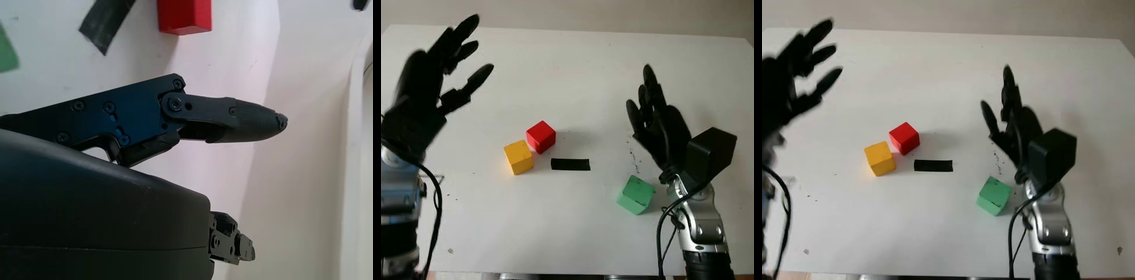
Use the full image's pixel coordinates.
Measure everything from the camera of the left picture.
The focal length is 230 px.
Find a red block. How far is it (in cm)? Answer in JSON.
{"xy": [183, 16], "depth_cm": 22.8}
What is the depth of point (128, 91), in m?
0.086
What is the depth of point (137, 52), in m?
0.227
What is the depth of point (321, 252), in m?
0.711
